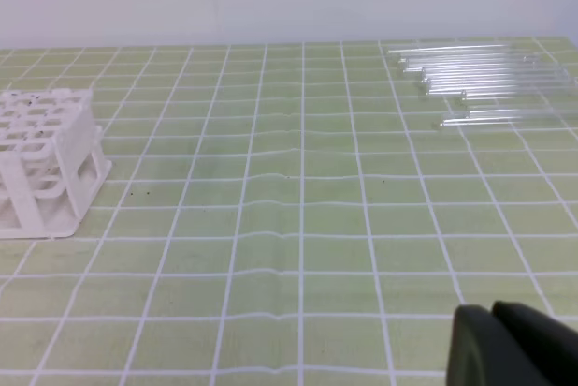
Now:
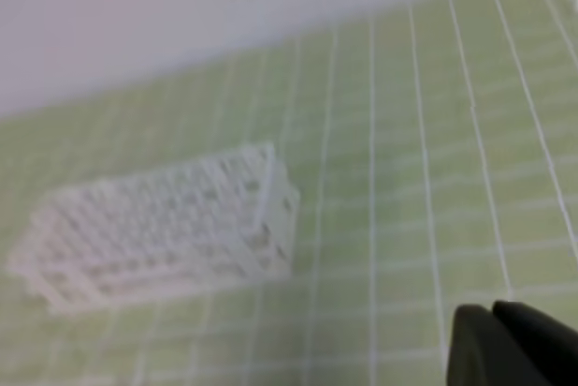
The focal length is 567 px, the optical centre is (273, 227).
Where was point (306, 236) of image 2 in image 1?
[105, 202]
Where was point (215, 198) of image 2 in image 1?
[5, 127]
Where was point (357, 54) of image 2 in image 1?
[207, 71]
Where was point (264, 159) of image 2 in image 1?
[76, 103]
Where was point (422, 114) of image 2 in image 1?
[255, 124]
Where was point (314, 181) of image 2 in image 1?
[131, 158]
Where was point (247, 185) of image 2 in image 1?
[48, 121]
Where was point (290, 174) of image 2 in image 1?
[107, 149]
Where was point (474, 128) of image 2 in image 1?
[300, 142]
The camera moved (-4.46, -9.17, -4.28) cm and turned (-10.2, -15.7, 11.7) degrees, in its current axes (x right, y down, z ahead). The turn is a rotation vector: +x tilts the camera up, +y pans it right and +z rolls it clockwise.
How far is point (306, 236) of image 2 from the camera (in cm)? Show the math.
Match in image 1: (105, 202)
Lens distortion: small
With the camera's turn undone = (105, 202) rotated by (10.2, 15.7, -11.7) degrees = (251, 121)
Disparity in y = 121 - 236 = -115 px
Pixels from centre = 121 - 227 = -106 px
Depth = (focal length * move down - pixels from centre * move ahead) / disparity = (567 * (-9.17) - (-106) * (-4.28)) / (-115) = (-5199.39 - 453.68) / (-115) = -5653.07 / (-115) = 49.2 cm
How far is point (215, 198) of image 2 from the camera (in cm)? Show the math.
Match in image 1: (5, 127)
Lens distortion: small
With the camera's turn undone = (5, 127) rotated by (10.2, 15.7, -11.7) degrees = (147, 72)
Disparity in y = 72 - 198 = -126 px
Pixels from centre = 72 - 227 = -155 px
Depth = (focal length * move down - pixels from centre * move ahead) / disparity = (567 * (-9.17) - (-155) * (-4.28)) / (-126) = (-5199.39 - 663.4) / (-126) = -5862.79 / (-126) = 46.5 cm
